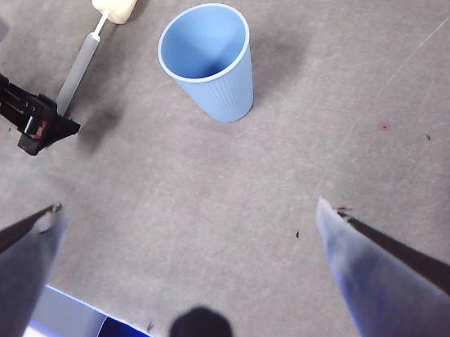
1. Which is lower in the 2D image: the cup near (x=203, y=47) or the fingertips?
The fingertips.
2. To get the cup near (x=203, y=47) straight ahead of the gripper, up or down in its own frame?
Up.
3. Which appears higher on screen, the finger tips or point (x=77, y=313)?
The finger tips.
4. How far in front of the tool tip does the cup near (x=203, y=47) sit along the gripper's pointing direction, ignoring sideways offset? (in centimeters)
27.5 centimeters.
